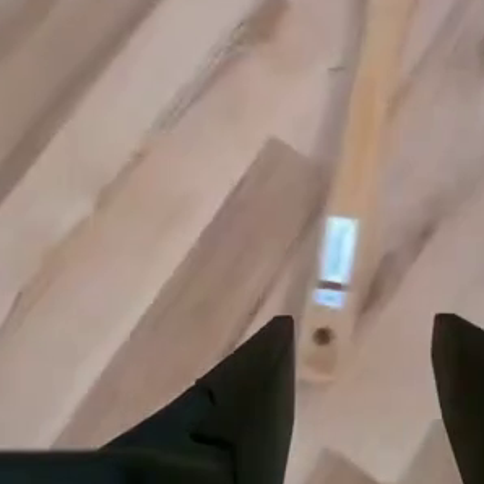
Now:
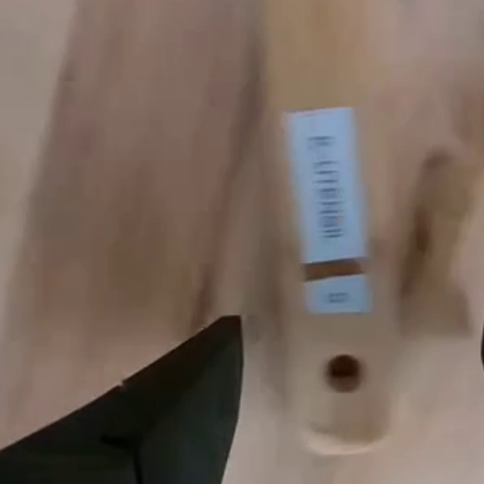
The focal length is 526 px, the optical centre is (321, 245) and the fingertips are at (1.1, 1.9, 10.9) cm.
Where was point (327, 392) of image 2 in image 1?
[313, 345]
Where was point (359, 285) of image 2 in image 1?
[340, 295]
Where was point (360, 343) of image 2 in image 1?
[334, 323]
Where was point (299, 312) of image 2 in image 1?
[310, 302]
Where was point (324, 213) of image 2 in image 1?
[334, 260]
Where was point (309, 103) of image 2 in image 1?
[342, 213]
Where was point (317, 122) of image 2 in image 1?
[342, 223]
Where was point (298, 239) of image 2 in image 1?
[319, 269]
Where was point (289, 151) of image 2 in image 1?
[327, 231]
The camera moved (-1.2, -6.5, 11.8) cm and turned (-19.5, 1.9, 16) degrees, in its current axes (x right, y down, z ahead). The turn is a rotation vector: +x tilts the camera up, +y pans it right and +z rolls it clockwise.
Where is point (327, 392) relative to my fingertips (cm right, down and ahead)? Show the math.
Same point in image 1: (313, 345)
Lens distortion: small
Corrected for the turn = (313, 345) rotated by (19.5, -1.9, -16) degrees = (298, 167)
Shift in y = 167 - 392 = -225 px
Pixels from centre = 167 - 245 = -78 px
Depth = (focal length × move down - pixels from centre × move ahead) / shift = (526 × (-6.5) - (-78) × 11.8) / (-225) = (-3419 - (-920.4)) / (-225) = -2498.6 / (-225) = 11.1 cm
Right of the camera = (x - centre x) × depth / focal length = (327 - 321) × 11.1 / 526 = 0.1 cm
Down from the camera = (y - centre y) × depth / focal length = (392 - 245) × 11.1 / 526 = 3.1 cm
From the fingertips = (right, down, depth) - fingertips = (0.1, 3.1, 11.1) - (1.1, 1.9, 10.9) = (-1.0, 1.2, 0.2) cm
Between the fingers? maybe
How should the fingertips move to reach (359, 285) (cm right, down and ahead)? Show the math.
Same point in image 1: (340, 295)
Lens distortion: small
Corrected for the turn = (340, 295) rotated by (19.5, -1.9, -16) degrees = (311, 111)
Shift in y = 111 - 285 = -174 px
Pixels from centre = 111 - 245 = -134 px
Depth = (focal length × move down - pixels from centre × move ahead) / shift = (526 × (-6.5) - (-134) × 11.8) / (-174) = (-3419 - (-1581.2)) / (-174) = -1837.8 / (-174) = 10.6 cm
Right of the camera = (x - centre x) × depth / focal length = (359 - 321) × 10.6 / 526 = 0.8 cm
Down from the camera = (y - centre y) × depth / focal length = (285 - 245) × 10.6 / 526 = 0.8 cm
From the fingertips = (right, down, depth) - fingertips = (0.8, 0.8, 10.6) - (1.1, 1.9, 10.9) = (-0.3, -1.1, -0.3) cm
Between the fingers? maybe
